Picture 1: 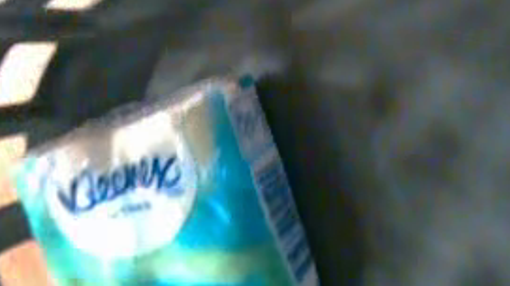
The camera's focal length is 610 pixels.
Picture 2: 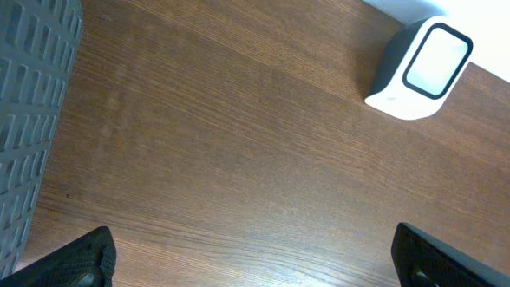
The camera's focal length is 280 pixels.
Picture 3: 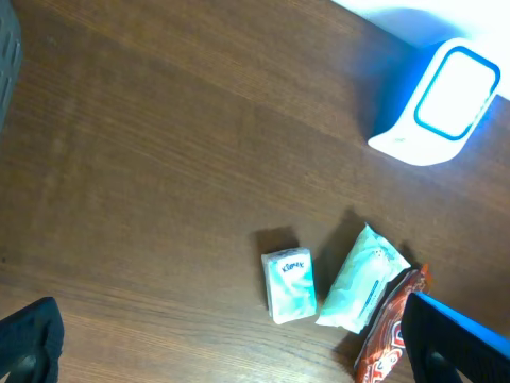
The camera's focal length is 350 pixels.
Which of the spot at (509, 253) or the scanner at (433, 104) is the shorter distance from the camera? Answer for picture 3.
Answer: the scanner at (433, 104)
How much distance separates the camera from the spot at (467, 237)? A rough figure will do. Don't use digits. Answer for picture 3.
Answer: nineteen inches
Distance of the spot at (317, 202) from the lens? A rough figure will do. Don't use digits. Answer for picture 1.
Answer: six inches
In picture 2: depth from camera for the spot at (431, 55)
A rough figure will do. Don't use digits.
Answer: fourteen inches
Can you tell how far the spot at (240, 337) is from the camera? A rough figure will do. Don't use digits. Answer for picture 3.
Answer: sixteen inches
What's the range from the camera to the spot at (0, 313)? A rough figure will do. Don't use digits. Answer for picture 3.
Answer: thirteen inches
